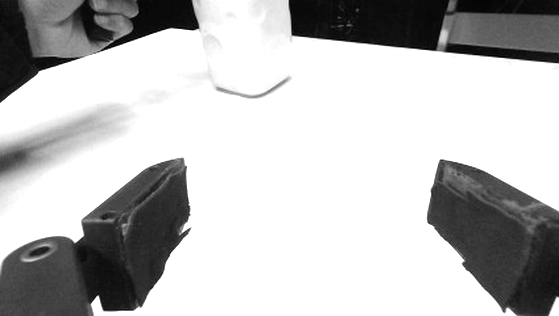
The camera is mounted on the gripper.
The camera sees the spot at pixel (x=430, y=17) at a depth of 1.435 m.
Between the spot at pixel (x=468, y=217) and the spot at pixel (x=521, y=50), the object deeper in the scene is the spot at pixel (x=521, y=50).
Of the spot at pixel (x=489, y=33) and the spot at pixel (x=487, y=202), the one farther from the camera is the spot at pixel (x=489, y=33).
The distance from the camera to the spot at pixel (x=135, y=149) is 0.269 m.
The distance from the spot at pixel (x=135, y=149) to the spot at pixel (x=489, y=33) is 1.676 m.
